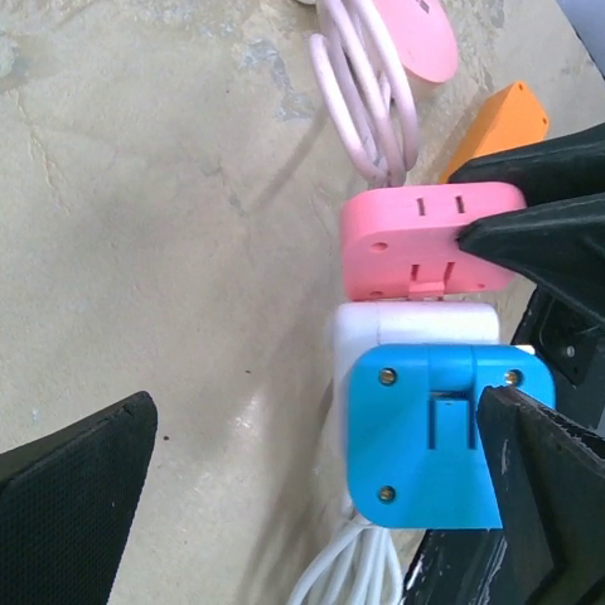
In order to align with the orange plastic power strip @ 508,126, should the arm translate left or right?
Right.
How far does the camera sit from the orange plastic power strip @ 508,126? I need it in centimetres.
42.4 centimetres.
